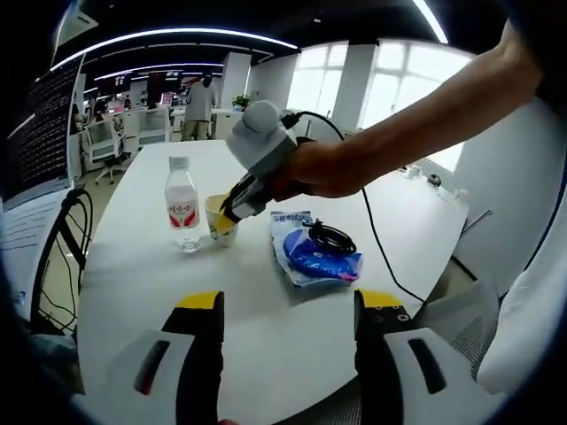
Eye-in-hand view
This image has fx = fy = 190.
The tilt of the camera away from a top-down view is 57°.
